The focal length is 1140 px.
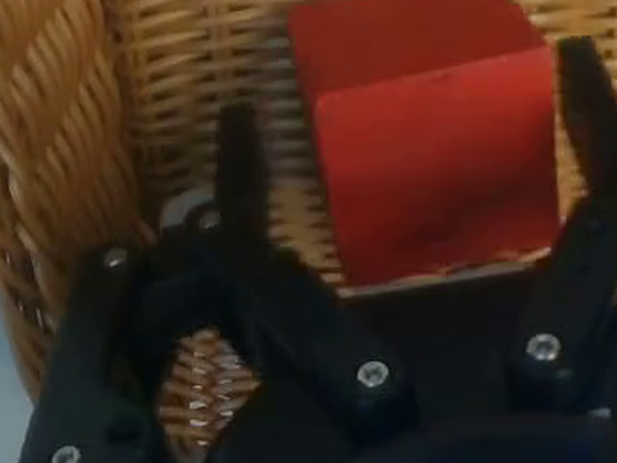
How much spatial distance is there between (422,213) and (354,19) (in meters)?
0.047

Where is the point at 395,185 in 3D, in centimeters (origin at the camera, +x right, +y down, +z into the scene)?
(1.8, -1.0, 23.9)

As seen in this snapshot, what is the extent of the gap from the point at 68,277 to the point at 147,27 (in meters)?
0.065

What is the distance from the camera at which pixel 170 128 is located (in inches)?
11.38

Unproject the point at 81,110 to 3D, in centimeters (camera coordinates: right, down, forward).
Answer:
(-5.3, -2.8, 26.4)

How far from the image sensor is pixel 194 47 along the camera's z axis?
0.279 m

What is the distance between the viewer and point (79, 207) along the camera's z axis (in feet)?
0.862

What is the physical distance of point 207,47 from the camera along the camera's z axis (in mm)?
280

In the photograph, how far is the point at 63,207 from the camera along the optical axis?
0.830 ft

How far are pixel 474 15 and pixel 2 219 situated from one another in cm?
10.8

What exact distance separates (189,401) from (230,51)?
9.2 centimetres

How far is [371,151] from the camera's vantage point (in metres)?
0.234

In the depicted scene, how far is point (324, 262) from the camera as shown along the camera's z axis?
0.309 meters

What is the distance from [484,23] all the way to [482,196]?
36 mm

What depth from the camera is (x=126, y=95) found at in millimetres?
284

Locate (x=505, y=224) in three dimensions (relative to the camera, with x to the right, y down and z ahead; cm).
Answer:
(4.2, -0.1, 24.6)

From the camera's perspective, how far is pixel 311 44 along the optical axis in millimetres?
249

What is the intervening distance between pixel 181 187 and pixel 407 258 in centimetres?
7.0
